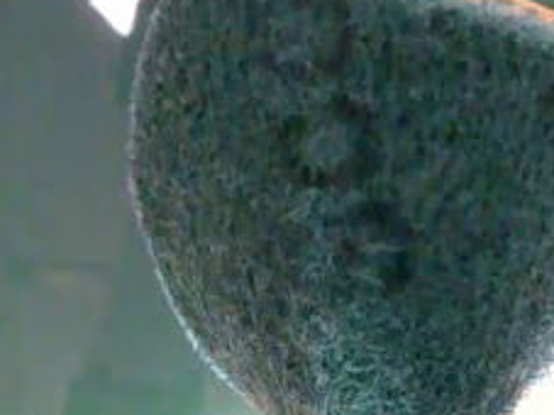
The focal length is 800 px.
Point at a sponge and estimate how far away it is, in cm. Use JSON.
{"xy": [418, 155], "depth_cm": 7.4}
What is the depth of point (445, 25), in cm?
7.3
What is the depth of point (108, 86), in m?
0.144
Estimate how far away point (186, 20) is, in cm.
8.1
